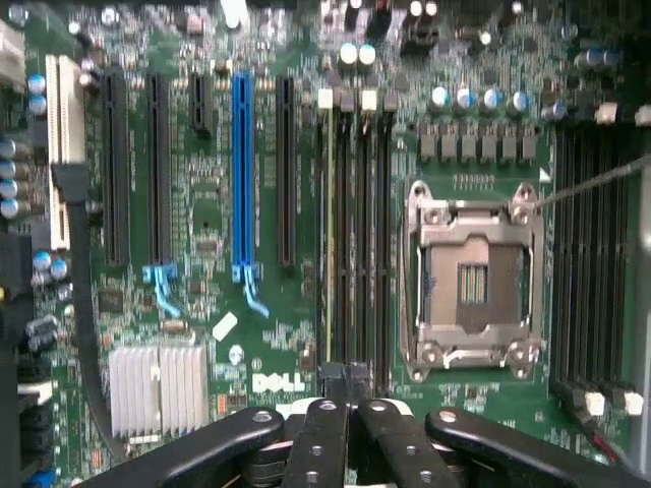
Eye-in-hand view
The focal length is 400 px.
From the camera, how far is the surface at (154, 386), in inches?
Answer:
8 inches
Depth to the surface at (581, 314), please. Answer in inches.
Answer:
8 inches
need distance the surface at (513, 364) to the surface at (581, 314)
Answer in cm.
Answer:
5 centimetres
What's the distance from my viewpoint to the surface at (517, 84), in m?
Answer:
0.20 metres
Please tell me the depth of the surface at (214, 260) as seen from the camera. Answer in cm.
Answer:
20 centimetres
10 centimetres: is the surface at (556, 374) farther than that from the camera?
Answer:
yes
